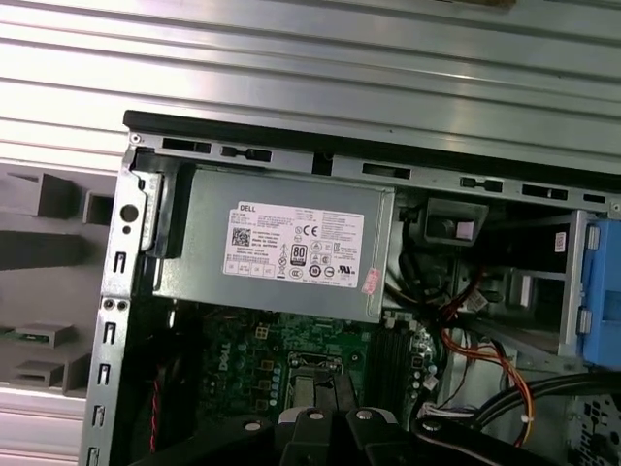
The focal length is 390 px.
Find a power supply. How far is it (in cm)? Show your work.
Location: (276, 243)
Endpoints: (184, 231), (386, 255)
Size in the image = √((386 − 184)² + (255 − 231)²) = 203 px
True size ≈ 11.8 cm
Distance from the camera = focal length × true size / size in the image = 390 × 11.8 / 203 = 22.7 cm
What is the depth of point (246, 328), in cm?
36.0
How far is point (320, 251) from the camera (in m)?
0.222
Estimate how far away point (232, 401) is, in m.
0.357
